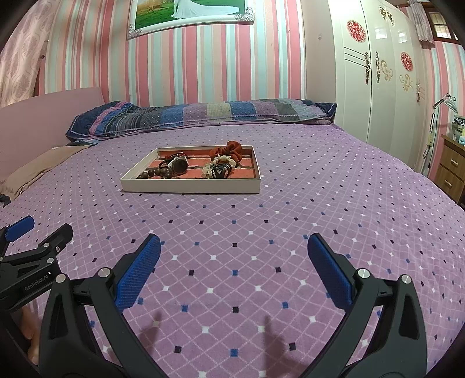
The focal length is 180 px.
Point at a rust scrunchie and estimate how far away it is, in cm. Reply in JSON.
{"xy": [233, 149], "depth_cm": 48.9}
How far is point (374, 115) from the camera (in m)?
1.112
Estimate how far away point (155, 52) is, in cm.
136.1
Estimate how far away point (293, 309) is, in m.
0.146
